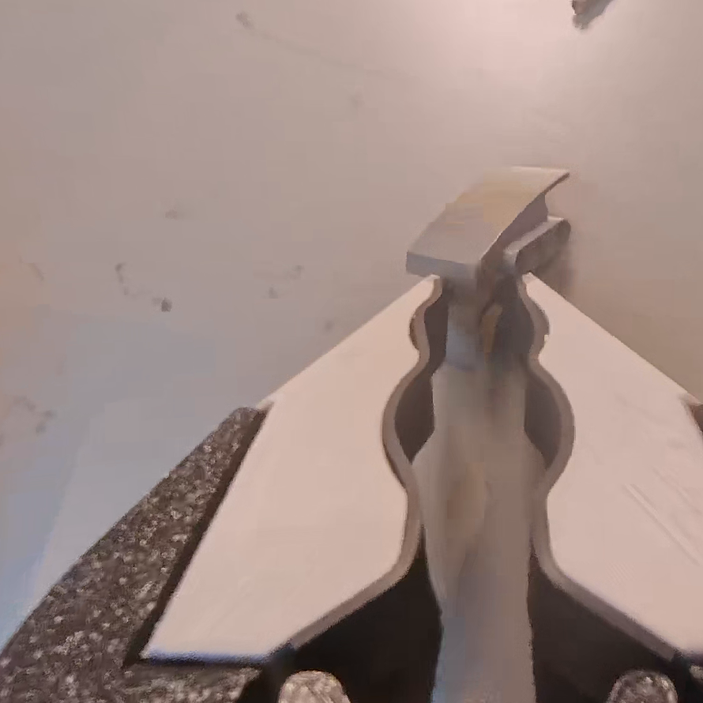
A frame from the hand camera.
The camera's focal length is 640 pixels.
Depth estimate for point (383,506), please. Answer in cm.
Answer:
8.1 cm.
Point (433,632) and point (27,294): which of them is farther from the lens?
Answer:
Point (27,294) lies farther out.
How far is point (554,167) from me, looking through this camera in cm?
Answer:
Around 16.8 cm.
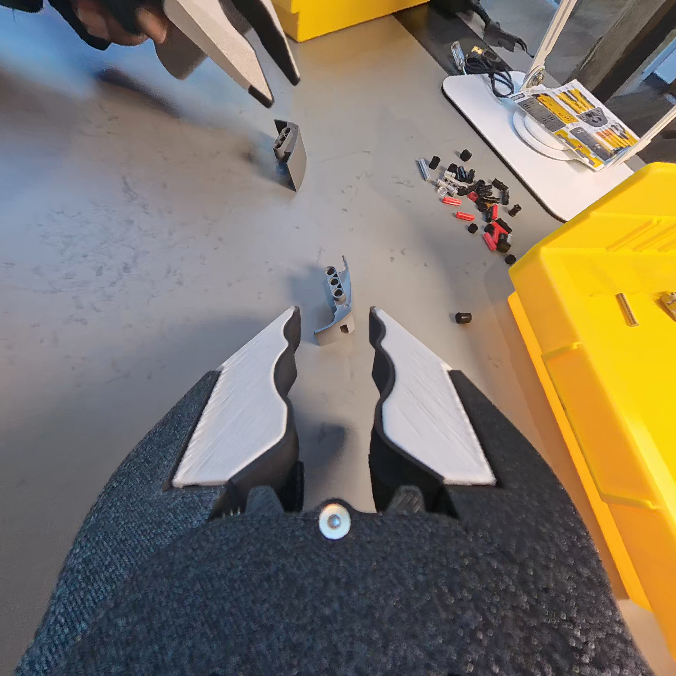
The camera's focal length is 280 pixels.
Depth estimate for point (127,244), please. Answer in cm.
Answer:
17.6 cm.
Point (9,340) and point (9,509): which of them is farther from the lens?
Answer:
Point (9,340) lies farther out.
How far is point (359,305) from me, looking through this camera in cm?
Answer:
Around 19.2 cm.
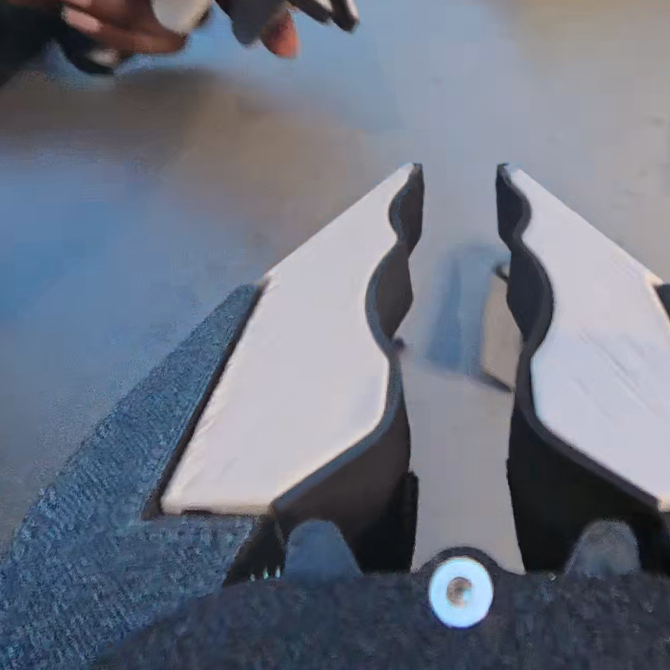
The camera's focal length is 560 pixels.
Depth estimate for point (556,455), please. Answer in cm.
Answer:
6.9 cm.
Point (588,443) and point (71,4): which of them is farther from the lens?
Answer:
Point (71,4) lies farther out.
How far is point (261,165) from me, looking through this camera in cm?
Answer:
Around 26.1 cm.
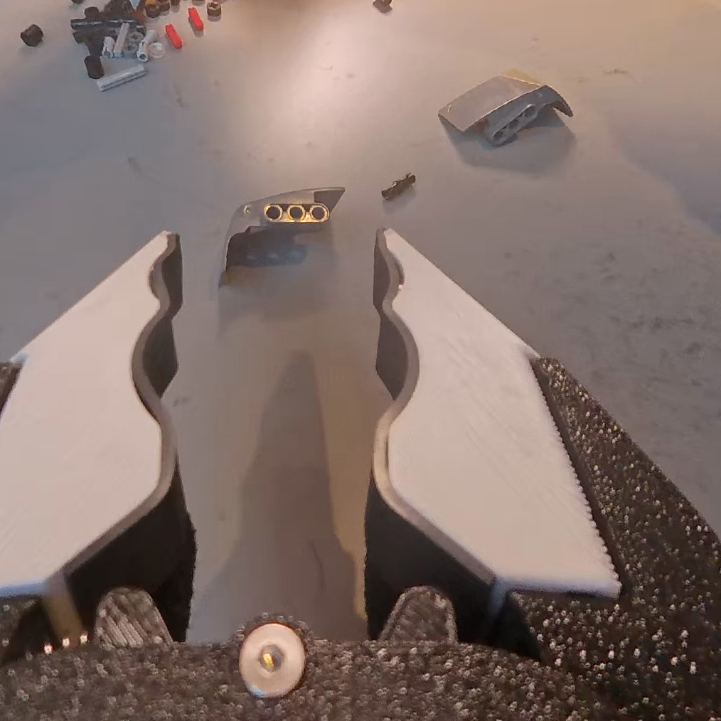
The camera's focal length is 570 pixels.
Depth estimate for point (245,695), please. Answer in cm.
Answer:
5.3 cm.
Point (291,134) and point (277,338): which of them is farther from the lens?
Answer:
Point (291,134) lies farther out.
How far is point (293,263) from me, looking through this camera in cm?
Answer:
Around 21.4 cm.
